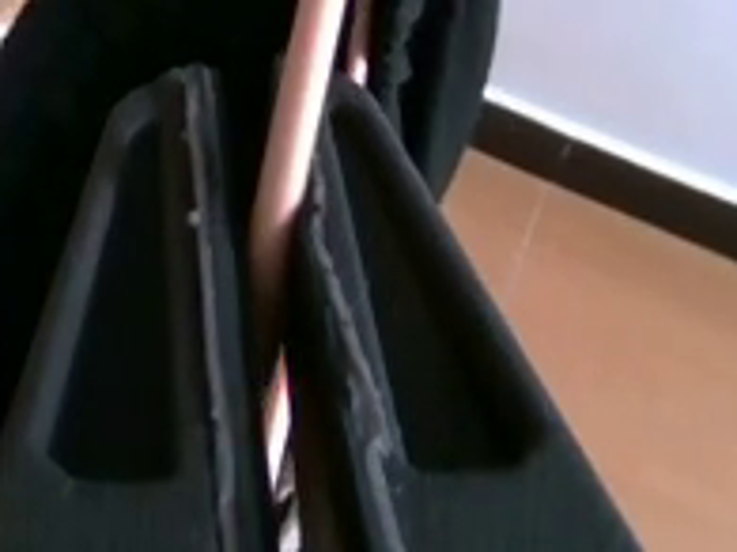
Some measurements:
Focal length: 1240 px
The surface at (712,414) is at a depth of 1616 millimeters.
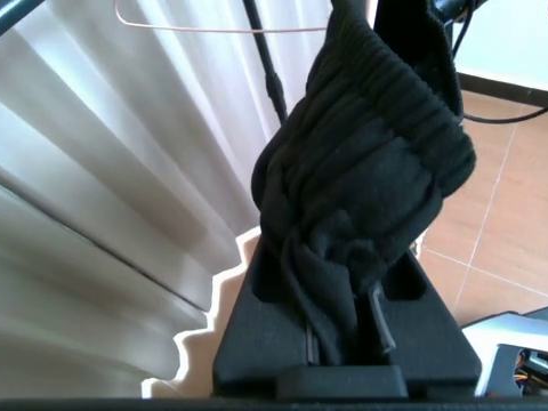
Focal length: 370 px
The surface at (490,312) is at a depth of 1164 millimeters.
